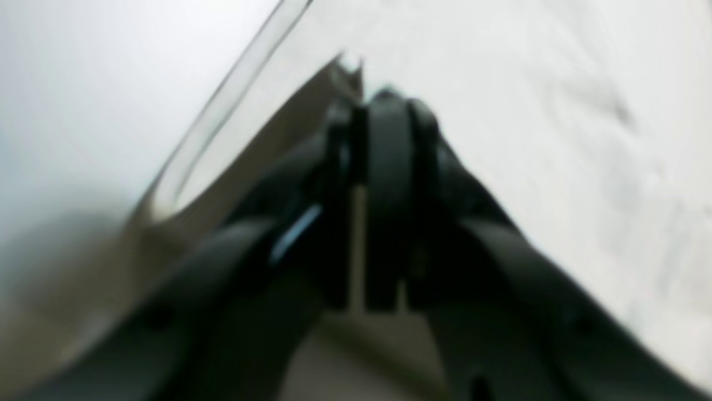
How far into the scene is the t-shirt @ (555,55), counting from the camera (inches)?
That's 14.7 inches.

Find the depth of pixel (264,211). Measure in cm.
I'd estimate 8.8 centimeters.

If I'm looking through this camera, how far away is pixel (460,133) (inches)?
Depth: 12.1 inches.

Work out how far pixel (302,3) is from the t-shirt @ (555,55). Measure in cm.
Looks like 22.3 centimeters.

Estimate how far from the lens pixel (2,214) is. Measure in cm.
The depth is 17.0 centimeters.

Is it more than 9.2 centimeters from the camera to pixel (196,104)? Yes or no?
Yes

